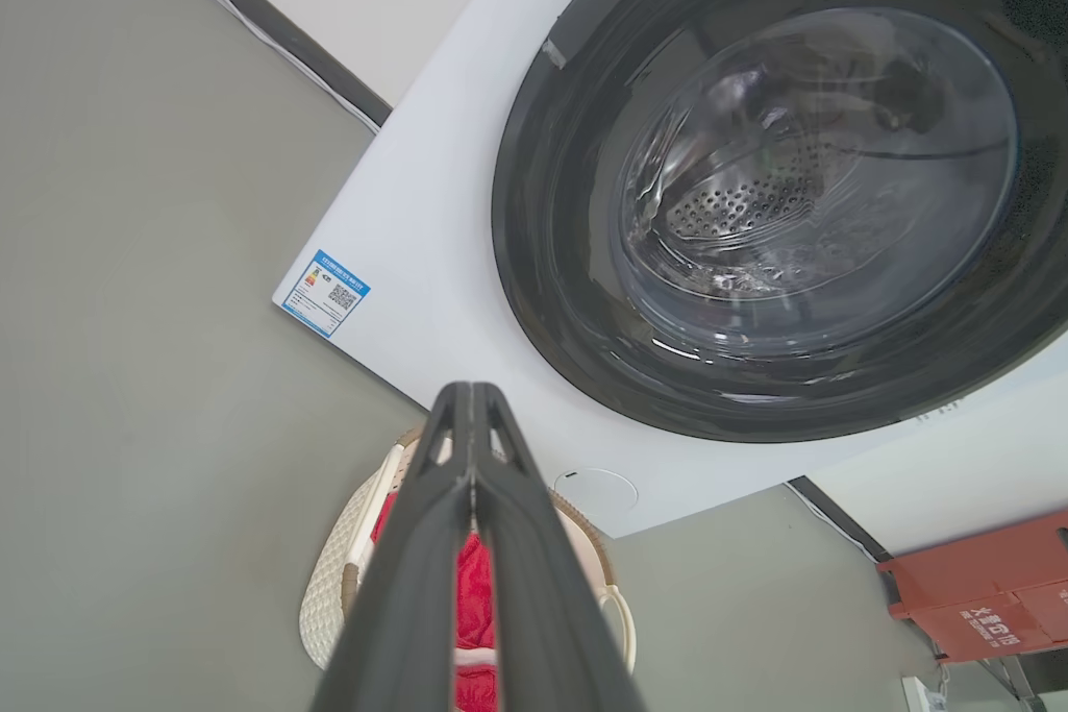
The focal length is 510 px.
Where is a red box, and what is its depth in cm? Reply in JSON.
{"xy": [1014, 581], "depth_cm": 99.3}
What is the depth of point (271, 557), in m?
0.502
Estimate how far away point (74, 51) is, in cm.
68.5
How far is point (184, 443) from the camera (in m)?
0.512
